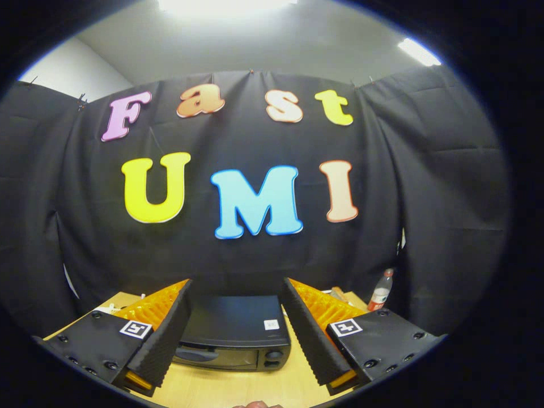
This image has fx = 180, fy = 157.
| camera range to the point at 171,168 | 0.657 m |
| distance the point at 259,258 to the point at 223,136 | 0.607 m |
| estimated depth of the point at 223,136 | 0.719 m |
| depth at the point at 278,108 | 0.791 m |
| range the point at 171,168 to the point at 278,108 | 0.605 m |
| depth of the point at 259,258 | 0.716 m |
